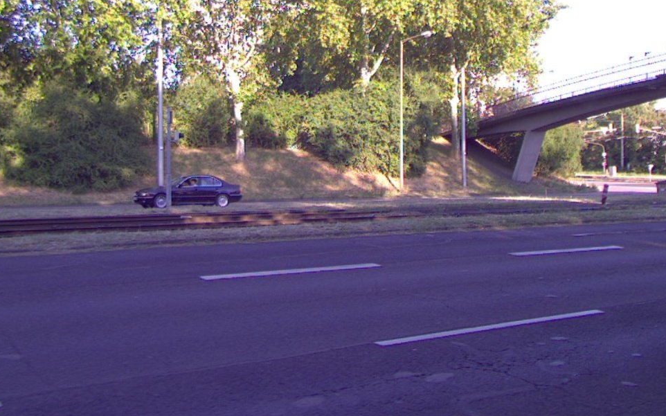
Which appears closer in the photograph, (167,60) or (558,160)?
(167,60)

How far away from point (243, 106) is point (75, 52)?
11.0 meters

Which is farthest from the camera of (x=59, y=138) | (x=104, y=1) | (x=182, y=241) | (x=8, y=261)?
(x=59, y=138)

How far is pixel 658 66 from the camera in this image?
37152mm

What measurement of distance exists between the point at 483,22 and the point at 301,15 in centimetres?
1430

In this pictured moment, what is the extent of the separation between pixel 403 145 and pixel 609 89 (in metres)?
13.8

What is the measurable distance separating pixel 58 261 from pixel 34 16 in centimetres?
3397

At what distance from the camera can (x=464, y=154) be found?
55.6 m

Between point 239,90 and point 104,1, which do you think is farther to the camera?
point 239,90

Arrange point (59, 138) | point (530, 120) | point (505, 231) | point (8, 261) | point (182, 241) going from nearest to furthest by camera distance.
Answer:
point (8, 261), point (182, 241), point (505, 231), point (59, 138), point (530, 120)

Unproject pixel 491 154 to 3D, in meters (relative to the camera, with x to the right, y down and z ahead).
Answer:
(13.82, -4.60, 60.17)

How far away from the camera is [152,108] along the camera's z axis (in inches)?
1753

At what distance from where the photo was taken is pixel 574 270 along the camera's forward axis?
30.8ft

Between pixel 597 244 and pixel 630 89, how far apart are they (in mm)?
33865

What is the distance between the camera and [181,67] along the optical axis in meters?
46.9

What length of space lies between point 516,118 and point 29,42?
118ft

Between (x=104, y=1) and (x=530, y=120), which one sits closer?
(x=104, y=1)

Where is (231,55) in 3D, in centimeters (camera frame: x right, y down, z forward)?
(-664, -963, 4375)

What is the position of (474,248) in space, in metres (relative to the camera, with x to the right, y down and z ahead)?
(2.30, 0.63, 11.33)

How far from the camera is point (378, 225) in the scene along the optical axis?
14306mm

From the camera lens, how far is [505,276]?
8.70 metres

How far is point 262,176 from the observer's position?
41.9m

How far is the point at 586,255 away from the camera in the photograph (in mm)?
10888
